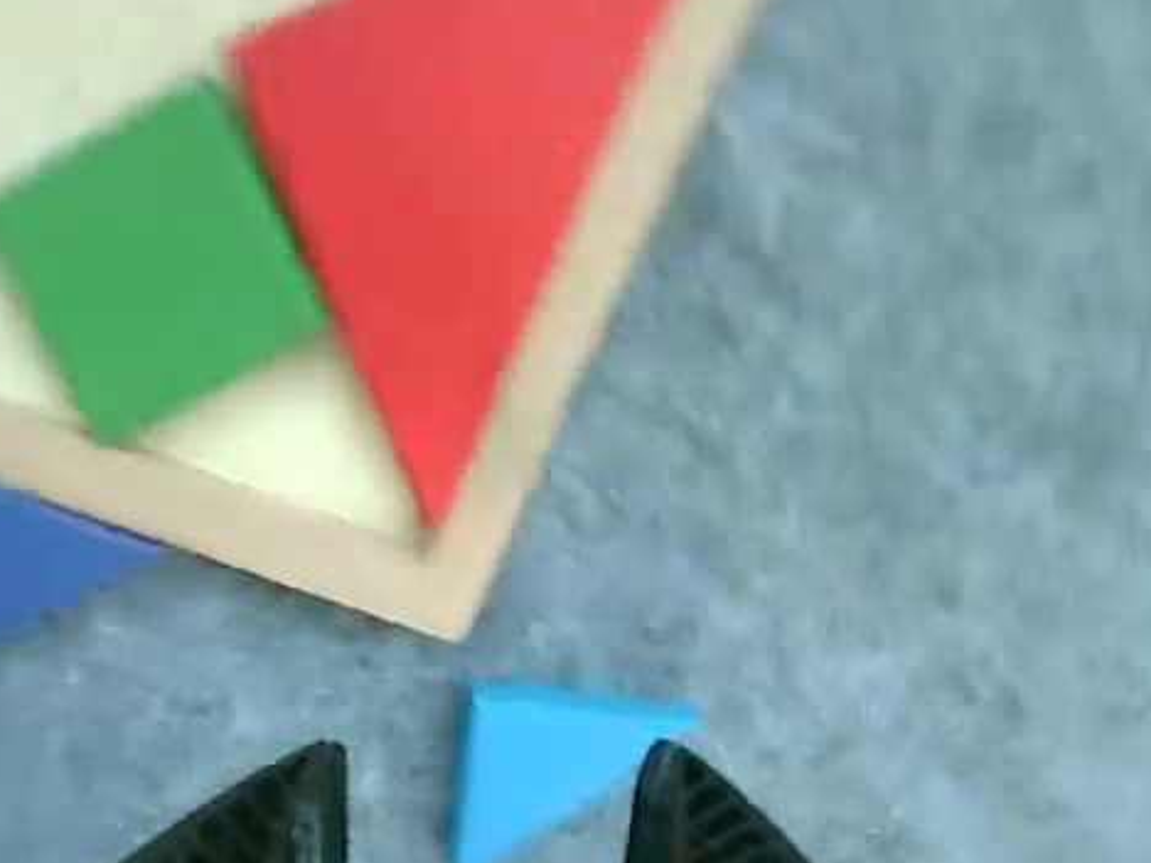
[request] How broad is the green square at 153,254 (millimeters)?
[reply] Something like 36 mm.
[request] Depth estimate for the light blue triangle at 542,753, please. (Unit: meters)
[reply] Approximately 0.164 m.
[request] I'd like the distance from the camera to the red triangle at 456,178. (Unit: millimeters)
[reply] Depth: 142 mm.
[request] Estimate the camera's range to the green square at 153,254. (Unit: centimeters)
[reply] Around 14.4 cm.
